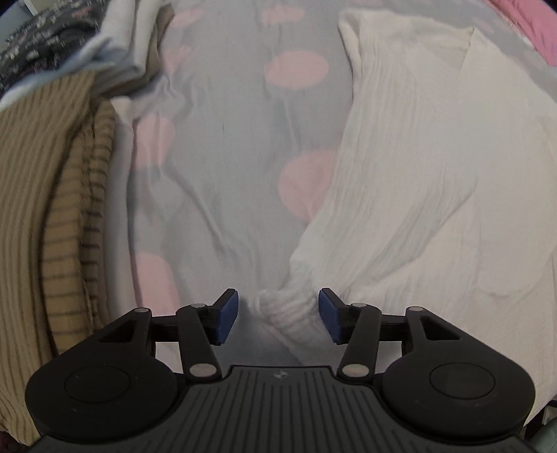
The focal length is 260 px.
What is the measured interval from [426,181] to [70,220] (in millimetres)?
275

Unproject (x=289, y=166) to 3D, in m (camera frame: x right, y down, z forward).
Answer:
(0.008, -0.055, 0.212)

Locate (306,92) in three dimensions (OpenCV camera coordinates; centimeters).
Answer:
(2.7, -14.2, 23.6)

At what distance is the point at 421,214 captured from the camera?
191 millimetres

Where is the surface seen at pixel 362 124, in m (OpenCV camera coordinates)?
(0.076, -0.100, 0.219)

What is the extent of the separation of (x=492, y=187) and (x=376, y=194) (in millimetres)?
137

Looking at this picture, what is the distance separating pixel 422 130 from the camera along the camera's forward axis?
0.708 ft

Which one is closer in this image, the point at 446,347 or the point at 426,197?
the point at 446,347

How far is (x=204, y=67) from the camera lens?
25.9 cm

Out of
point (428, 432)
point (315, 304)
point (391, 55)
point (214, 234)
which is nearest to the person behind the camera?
point (428, 432)

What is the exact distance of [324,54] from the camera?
0.255 metres

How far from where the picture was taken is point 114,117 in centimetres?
18.2

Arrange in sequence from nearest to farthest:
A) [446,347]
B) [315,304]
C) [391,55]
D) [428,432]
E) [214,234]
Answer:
[428,432] < [446,347] < [315,304] < [214,234] < [391,55]

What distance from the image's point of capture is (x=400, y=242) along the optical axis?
0.609ft

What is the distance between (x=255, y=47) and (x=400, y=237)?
0.275m

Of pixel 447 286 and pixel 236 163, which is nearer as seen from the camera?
pixel 447 286

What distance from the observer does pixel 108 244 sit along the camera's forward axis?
16.9cm

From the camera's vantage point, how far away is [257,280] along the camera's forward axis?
188 millimetres

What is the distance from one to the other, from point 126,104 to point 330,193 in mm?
219

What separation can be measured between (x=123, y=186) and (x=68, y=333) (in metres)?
0.135

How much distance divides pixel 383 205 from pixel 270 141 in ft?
0.364

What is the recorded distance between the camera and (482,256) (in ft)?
0.587

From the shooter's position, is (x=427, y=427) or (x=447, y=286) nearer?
(x=427, y=427)
